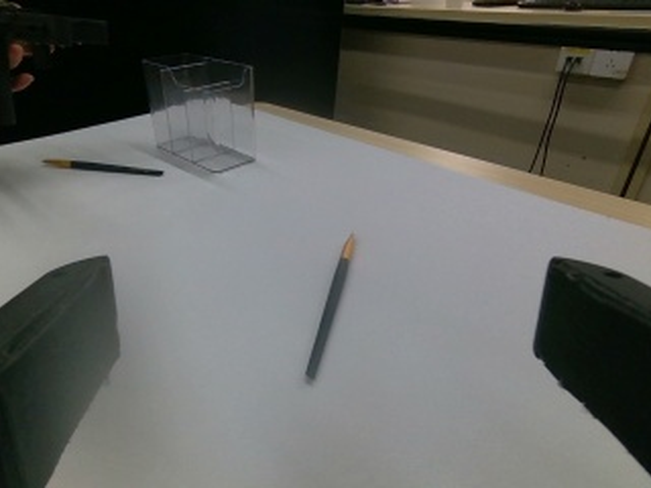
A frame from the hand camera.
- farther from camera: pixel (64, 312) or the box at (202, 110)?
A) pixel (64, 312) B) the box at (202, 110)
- B)
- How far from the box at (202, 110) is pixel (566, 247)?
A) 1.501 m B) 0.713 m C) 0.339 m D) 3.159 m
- C)
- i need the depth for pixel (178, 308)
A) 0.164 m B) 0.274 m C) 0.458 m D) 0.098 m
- B)
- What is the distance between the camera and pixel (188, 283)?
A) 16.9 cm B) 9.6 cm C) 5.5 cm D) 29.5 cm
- D)
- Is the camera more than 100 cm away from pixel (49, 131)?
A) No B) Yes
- A)
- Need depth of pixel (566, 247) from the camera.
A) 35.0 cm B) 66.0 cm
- A)
